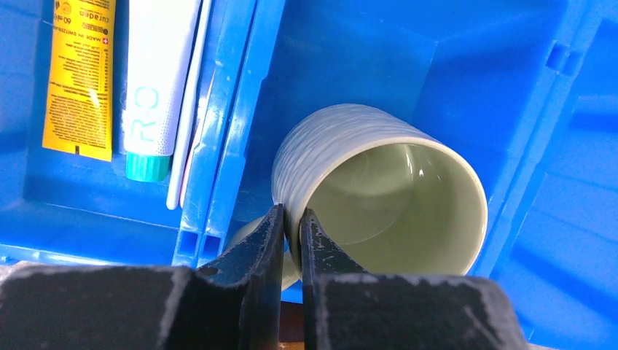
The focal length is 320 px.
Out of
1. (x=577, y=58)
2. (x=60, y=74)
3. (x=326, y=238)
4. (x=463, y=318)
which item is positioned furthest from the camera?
(x=60, y=74)

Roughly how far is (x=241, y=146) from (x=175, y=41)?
11.6 centimetres

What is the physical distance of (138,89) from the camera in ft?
0.67

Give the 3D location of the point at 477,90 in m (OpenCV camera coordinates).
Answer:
(0.108, -0.055, 0.200)

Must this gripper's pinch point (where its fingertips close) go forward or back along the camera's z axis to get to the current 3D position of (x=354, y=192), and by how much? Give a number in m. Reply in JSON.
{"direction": "forward", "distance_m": 0.065}

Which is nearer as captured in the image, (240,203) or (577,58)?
(577,58)

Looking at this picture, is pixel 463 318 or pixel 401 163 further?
pixel 401 163

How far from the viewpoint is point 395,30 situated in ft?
0.80

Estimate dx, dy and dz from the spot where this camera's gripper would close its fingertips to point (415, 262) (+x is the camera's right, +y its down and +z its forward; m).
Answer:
(0.067, 0.031, 0.028)

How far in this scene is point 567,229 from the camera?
272 mm

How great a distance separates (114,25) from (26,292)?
225mm

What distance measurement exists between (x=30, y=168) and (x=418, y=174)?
0.27 m

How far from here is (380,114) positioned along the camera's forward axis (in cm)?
17.5

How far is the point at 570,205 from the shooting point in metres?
0.27

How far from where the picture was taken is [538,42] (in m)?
0.16

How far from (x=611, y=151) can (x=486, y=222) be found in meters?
0.20

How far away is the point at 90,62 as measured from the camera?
19.7cm

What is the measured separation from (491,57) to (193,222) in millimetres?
199

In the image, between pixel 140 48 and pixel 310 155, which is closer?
pixel 310 155

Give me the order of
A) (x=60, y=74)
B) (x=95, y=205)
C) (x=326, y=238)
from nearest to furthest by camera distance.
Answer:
(x=326, y=238), (x=60, y=74), (x=95, y=205)

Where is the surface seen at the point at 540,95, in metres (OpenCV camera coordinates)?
(0.120, -0.042, 0.161)

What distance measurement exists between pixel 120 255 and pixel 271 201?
0.375ft

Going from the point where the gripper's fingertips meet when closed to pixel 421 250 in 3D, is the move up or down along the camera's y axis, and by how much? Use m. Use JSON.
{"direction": "down", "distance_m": 0.025}

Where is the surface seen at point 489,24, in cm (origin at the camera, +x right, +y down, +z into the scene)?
(11.4, -9.6, 19.5)

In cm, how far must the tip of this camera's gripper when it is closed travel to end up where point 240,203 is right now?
12.1

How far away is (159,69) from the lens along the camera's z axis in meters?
0.20

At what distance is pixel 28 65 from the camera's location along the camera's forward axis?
0.21m
